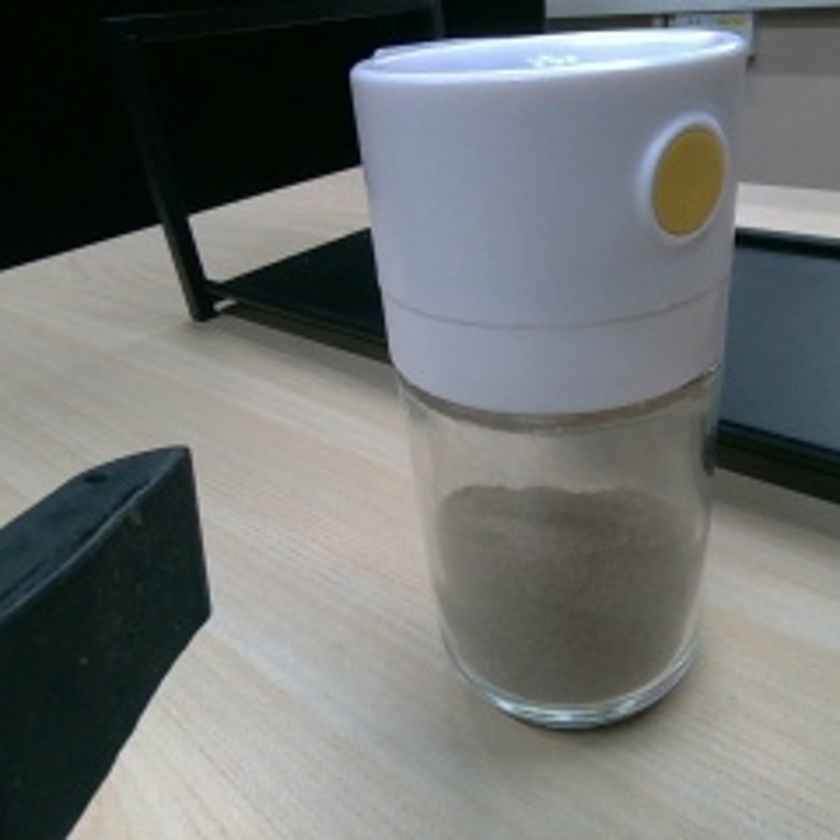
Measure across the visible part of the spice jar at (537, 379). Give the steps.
True size ≈ 5.4 cm
Endpoints: (400, 379), (715, 379)
Apparent size = 715 − 400 = 315 px
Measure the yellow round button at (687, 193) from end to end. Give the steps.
True size ≈ 1.4 cm
Endpoints: (687, 131), (687, 232)
Apparent size = 232 − 131 = 101 px
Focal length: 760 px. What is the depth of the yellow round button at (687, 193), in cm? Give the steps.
Distance = focal length × true size ÷ apparent size = 760 × 1.4 ÷ 101 = 10.5 cm
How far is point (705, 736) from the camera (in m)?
0.16
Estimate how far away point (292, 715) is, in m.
0.18
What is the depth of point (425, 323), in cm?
12.2
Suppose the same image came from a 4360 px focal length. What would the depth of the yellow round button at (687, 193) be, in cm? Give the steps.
Distance = focal length × true size ÷ apparent size = 4360 × 1.4 ÷ 101 = 60.4 cm
